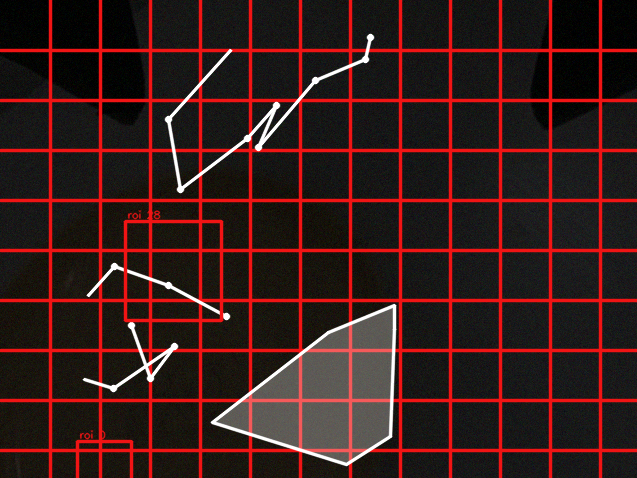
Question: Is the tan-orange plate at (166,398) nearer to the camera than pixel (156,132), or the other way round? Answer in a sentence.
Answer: Of pixel (156,132) and the tan-orange plate at (166,398), the lower depth value goes to the tan-orange plate at (166,398).

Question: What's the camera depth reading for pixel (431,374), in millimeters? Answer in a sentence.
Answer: The distance from the camera to pixel (431,374) is 259mm.

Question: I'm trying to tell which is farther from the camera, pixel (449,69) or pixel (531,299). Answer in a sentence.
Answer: Measured from the camera, the farther of pixel (449,69) and pixel (531,299) is pixel (449,69).

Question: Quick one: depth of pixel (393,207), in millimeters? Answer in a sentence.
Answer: In this image, the depth of pixel (393,207) is roughly 302mm.

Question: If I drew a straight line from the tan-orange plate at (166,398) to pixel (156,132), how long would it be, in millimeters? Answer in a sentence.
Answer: Going straight from the tan-orange plate at (166,398) to pixel (156,132) covers 158mm.

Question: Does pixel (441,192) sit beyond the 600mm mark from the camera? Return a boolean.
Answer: False

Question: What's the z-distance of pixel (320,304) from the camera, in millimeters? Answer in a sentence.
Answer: The depth at pixel (320,304) is 282mm.

